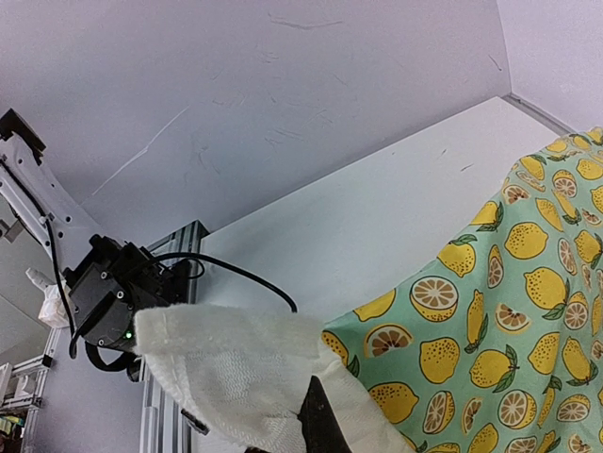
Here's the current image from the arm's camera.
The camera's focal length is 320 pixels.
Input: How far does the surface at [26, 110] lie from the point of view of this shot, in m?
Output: 0.448 m
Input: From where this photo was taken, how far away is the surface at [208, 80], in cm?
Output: 49.7 cm
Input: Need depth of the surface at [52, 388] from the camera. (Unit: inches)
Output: 22.2 in
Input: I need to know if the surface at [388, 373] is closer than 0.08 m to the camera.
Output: nope
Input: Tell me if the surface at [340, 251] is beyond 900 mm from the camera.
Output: nope
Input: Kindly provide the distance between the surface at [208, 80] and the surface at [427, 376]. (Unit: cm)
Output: 52.4 cm
